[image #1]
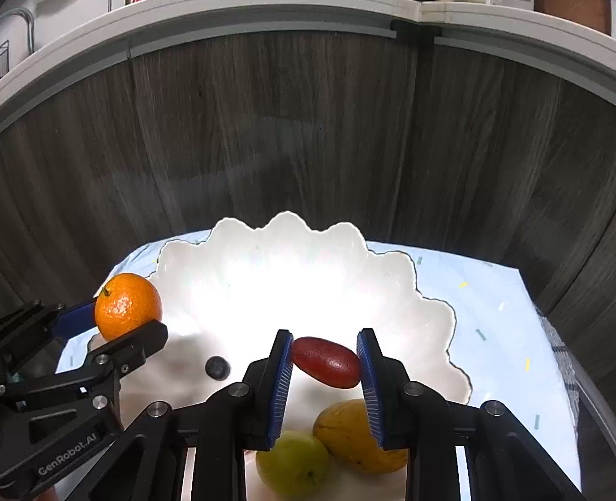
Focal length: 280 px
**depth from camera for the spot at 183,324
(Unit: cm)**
23.7 centimetres

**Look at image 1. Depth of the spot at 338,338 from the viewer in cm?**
23.8 centimetres

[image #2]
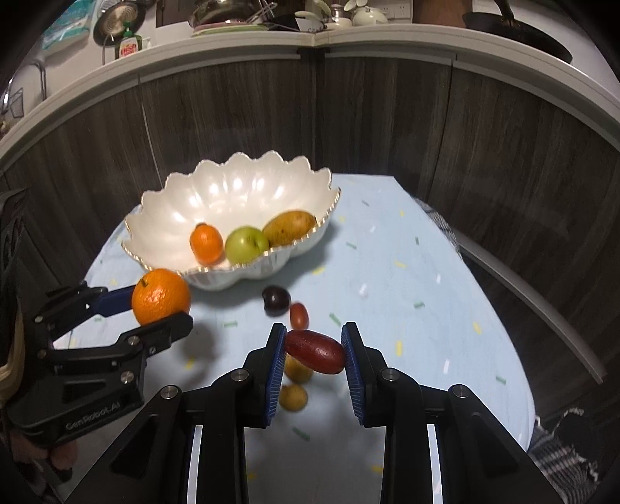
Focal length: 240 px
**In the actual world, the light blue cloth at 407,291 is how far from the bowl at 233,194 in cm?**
30.1 centimetres

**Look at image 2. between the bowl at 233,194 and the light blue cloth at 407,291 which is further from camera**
The bowl

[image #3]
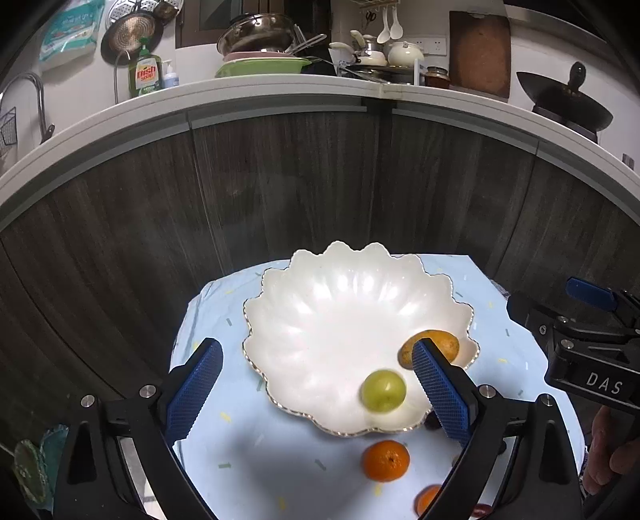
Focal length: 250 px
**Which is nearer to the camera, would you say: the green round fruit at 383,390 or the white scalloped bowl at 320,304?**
The green round fruit

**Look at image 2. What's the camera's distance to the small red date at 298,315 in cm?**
21.2 centimetres

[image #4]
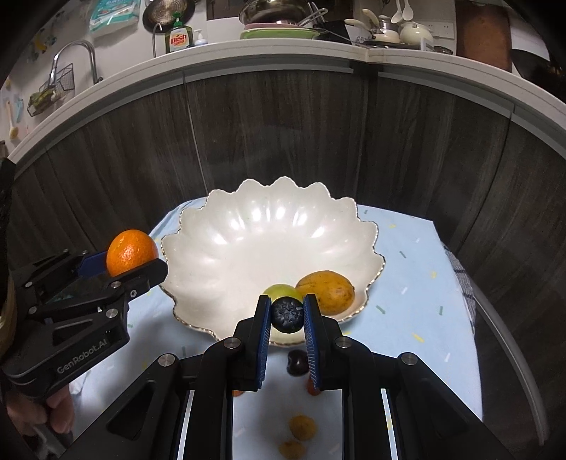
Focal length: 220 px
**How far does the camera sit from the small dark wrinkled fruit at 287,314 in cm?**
10.9 centimetres

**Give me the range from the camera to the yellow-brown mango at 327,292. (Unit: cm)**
21.6 centimetres

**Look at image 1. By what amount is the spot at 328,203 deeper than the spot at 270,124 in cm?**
13.1 centimetres

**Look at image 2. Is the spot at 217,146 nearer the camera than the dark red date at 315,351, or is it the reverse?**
The dark red date at 315,351

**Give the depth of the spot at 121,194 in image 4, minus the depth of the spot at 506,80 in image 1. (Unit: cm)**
17.1 centimetres

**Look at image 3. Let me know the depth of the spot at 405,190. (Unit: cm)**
55.1 centimetres

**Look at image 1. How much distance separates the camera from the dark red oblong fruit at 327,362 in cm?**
10.1 centimetres

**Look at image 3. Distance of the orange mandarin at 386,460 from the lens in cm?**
17.0 centimetres

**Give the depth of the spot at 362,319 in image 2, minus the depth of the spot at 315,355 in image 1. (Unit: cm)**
11.7 centimetres

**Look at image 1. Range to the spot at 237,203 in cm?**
42.7 centimetres

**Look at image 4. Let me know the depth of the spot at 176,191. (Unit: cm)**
46.4 centimetres

